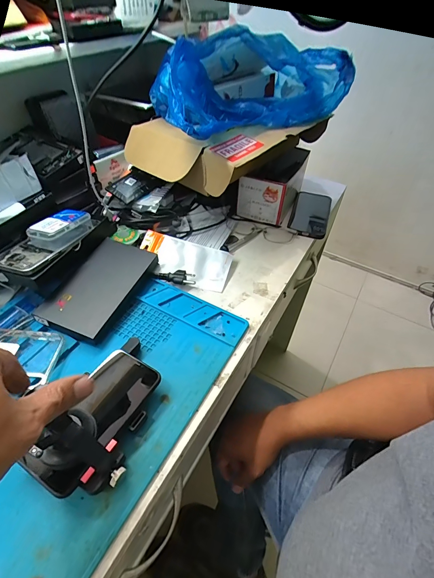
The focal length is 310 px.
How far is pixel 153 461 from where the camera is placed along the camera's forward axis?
330mm

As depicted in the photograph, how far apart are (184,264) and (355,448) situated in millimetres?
407

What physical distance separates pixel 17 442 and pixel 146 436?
0.189 metres

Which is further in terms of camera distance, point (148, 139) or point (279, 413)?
point (148, 139)

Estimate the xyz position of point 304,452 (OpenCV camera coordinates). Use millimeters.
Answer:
(142, 265, 504)

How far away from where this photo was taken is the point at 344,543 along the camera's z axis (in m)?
0.250

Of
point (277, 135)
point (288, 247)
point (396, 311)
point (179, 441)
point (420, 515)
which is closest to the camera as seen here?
point (420, 515)

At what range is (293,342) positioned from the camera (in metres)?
1.490

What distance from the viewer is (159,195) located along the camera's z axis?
2.022 ft

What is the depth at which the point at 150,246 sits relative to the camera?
0.549m

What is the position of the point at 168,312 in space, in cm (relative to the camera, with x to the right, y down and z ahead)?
(-7.3, 3.6, 46.9)

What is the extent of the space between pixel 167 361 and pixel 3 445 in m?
0.247

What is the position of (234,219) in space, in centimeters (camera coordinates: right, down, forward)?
(3.6, -14.1, 63.1)

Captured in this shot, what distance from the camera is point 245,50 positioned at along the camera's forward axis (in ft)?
1.869

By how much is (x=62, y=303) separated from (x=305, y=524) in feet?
1.311

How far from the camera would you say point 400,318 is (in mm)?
1439

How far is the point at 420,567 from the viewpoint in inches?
7.95

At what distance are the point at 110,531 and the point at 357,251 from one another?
5.452ft

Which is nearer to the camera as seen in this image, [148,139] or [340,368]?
[148,139]

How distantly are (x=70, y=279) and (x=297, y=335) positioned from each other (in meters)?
1.210

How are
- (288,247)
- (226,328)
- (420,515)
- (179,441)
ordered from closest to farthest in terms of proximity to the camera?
1. (420,515)
2. (179,441)
3. (226,328)
4. (288,247)

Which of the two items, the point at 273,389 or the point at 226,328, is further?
the point at 273,389

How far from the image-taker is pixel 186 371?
0.401 m
